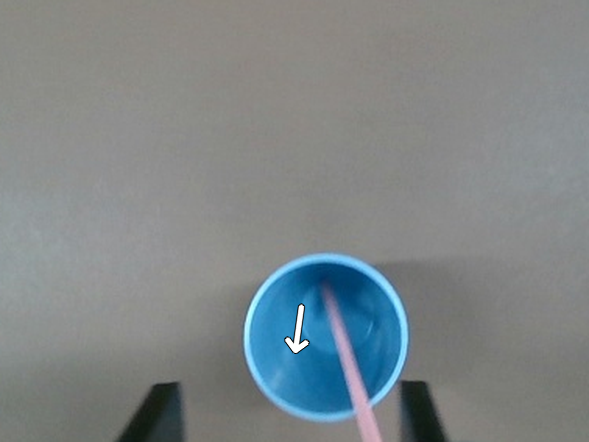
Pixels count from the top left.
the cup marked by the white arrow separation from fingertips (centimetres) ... 19.2
